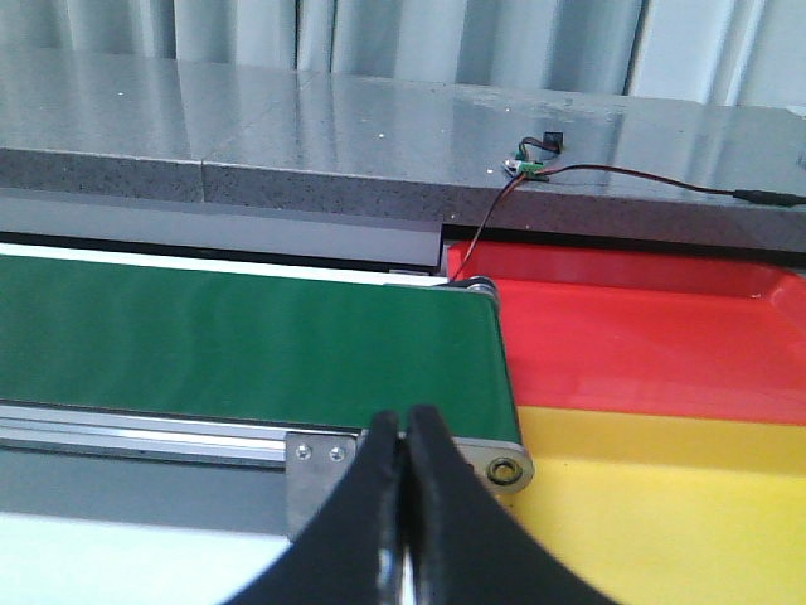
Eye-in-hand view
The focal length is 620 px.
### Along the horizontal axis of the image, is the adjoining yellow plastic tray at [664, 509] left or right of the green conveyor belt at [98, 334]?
right

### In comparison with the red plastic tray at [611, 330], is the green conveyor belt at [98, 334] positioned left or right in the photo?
left

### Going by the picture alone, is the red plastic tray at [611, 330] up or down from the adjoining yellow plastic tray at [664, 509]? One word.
up

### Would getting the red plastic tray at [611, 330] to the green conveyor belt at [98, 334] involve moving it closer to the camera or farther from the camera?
closer

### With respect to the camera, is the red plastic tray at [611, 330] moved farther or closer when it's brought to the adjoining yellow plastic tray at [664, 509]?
closer

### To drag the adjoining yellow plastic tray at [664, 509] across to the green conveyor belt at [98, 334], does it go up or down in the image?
up

